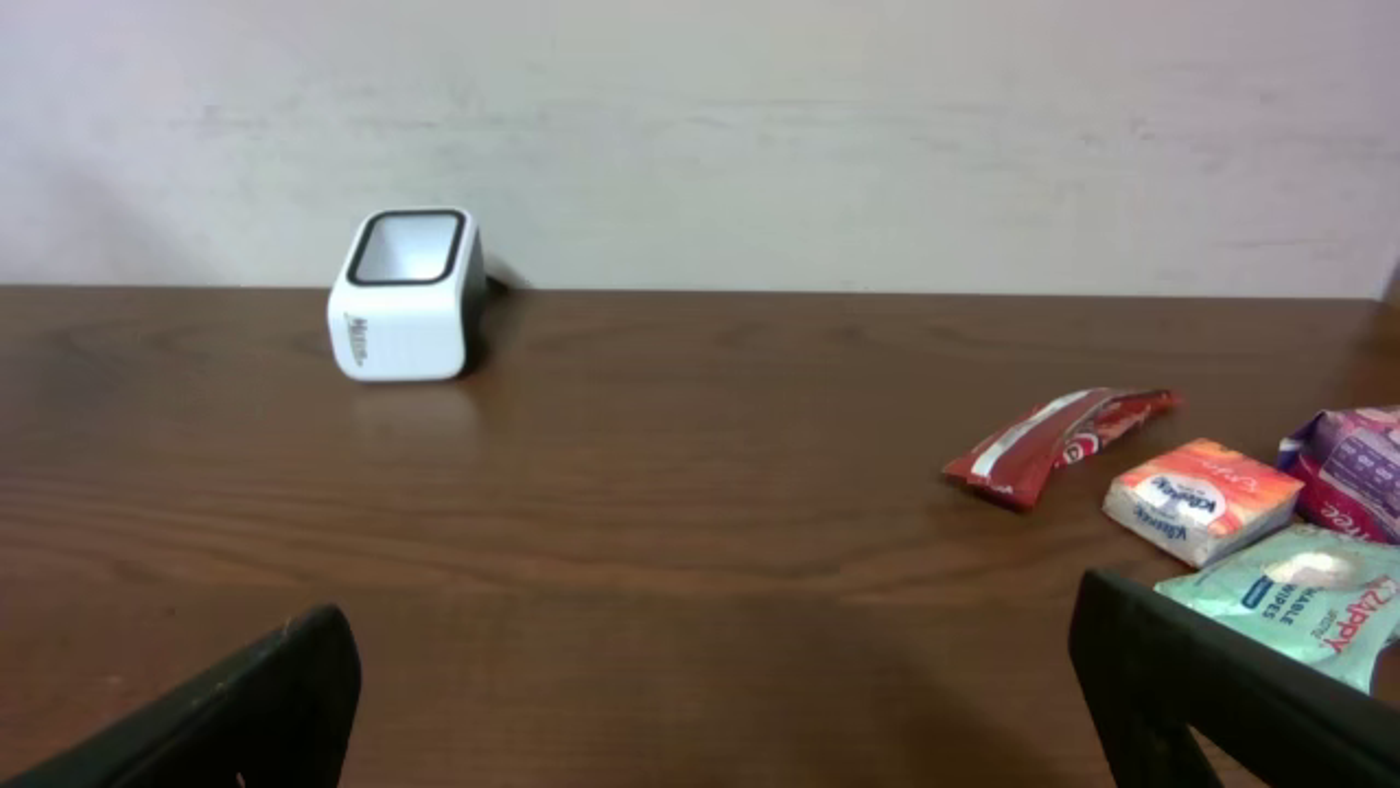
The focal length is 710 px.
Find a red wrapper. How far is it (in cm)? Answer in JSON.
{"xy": [1059, 438], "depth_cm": 37.9}
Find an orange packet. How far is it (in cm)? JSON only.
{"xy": [1204, 493], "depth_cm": 33.3}
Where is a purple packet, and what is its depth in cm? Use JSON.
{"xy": [1361, 465], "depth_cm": 33.1}
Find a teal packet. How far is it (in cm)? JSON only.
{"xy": [1289, 592], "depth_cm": 27.4}
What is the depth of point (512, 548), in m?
0.35
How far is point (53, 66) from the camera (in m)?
0.55
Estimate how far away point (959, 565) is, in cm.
33.8
